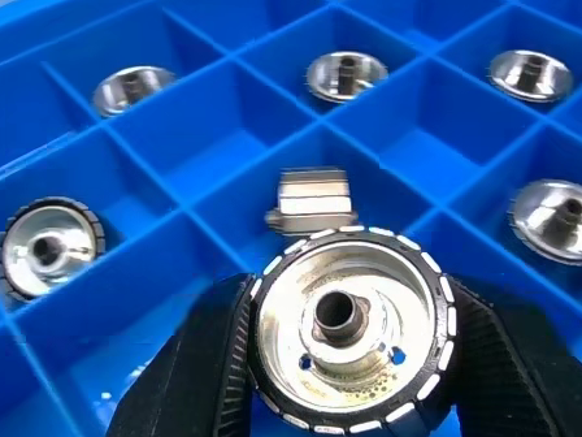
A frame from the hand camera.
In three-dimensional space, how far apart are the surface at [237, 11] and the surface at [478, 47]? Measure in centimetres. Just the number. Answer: 11.0
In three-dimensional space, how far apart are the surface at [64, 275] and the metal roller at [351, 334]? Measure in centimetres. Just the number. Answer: 11.6
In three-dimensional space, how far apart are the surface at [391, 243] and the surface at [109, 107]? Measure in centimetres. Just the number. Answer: 15.0
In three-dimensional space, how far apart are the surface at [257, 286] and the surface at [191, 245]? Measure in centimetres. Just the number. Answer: 7.6
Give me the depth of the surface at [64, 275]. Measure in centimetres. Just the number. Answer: 16.4
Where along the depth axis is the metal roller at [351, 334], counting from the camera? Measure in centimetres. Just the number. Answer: 8.2
